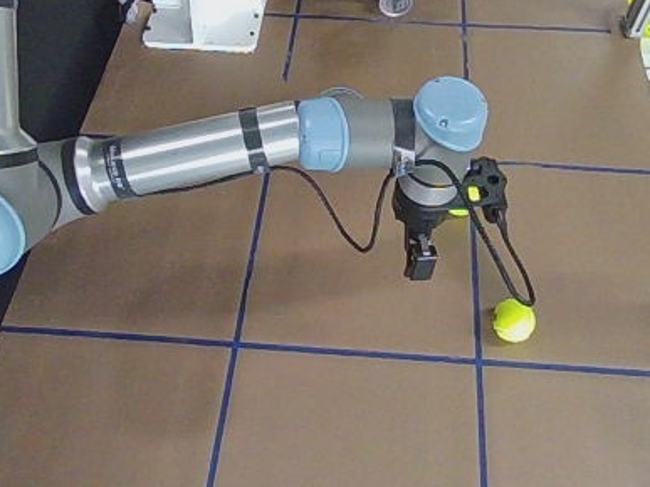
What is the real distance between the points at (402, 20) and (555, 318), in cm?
77.1
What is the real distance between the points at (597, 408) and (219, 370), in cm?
59.8
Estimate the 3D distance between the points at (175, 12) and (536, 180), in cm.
90.2
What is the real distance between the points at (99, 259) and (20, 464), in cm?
33.9
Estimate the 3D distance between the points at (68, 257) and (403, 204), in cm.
68.9
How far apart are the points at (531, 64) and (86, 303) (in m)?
1.028
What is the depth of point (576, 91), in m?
1.345
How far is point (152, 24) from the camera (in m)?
1.446
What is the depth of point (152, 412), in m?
0.960
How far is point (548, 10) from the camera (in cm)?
149.8
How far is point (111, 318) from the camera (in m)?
1.047
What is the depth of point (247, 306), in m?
1.060
